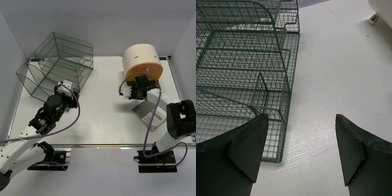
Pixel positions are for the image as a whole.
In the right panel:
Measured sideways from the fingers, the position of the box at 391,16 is 22.0 cm to the right.
